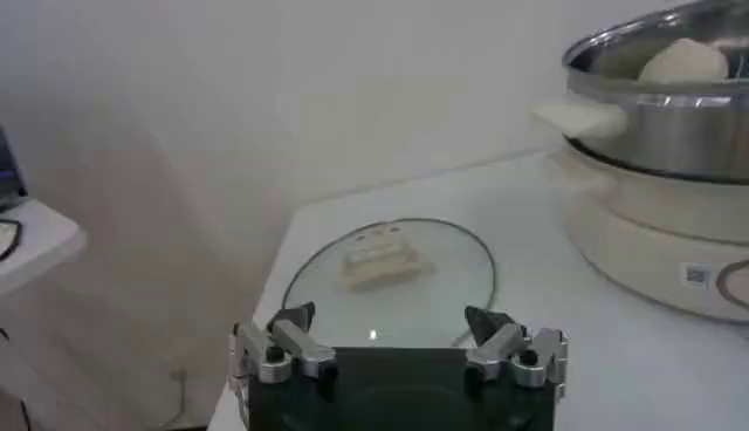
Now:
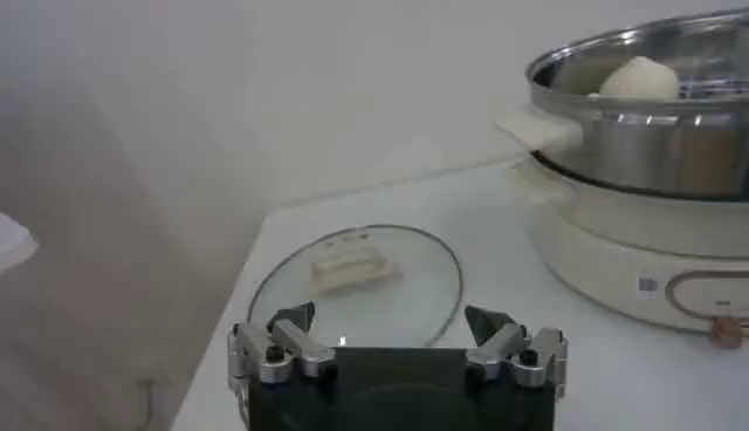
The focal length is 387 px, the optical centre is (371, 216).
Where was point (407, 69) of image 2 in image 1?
[436, 62]
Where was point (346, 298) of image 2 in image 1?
[379, 290]
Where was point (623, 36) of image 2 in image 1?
[666, 18]
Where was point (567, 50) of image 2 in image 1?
[605, 35]
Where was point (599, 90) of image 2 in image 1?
[642, 74]
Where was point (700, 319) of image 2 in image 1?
out of view
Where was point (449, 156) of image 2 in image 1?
[479, 149]
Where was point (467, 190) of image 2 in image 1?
[498, 182]
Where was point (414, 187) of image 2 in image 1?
[443, 181]
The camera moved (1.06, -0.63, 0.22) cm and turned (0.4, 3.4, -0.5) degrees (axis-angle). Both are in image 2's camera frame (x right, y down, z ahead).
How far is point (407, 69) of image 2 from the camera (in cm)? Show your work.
Same point in image 1: (436, 62)
Lens distortion: small
Corrected for the turn = (436, 62) rotated by (-0.4, -3.4, 0.5) degrees = (414, 67)
Parallax in x = 414 - 407 = 7 px, too small to triangulate
Depth by eye ~ 63.8 cm
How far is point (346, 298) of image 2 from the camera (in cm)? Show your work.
Same point in image 1: (379, 290)
Lens distortion: small
Corrected for the turn = (379, 290) rotated by (-0.4, -3.4, 0.5) degrees = (355, 293)
Parallax in x = 355 - 346 = 9 px, too small to triangulate
Depth by eye ~ 50.0 cm
